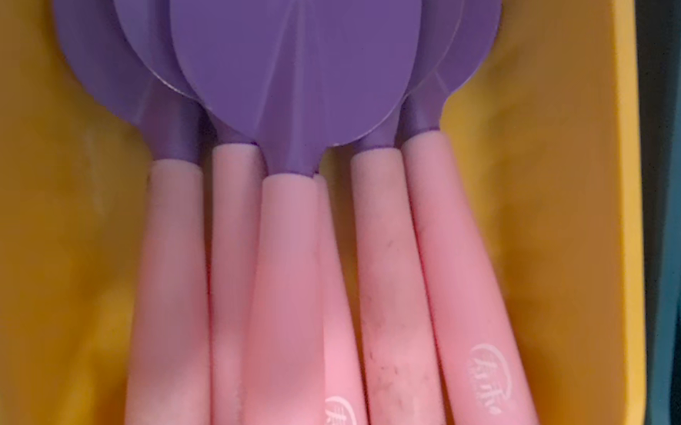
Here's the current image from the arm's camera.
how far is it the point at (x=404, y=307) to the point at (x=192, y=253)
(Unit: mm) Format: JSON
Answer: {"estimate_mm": 65}
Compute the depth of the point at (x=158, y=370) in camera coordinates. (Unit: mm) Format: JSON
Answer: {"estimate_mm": 141}
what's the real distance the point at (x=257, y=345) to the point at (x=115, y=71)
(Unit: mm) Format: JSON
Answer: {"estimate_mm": 91}
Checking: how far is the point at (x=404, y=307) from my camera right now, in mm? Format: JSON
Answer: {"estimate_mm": 156}
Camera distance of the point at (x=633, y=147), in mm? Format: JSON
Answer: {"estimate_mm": 134}
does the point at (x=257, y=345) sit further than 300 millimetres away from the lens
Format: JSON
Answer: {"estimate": false}
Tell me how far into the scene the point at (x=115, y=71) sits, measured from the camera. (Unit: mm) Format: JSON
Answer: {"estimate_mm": 164}
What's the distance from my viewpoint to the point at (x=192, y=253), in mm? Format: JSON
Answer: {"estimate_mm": 152}
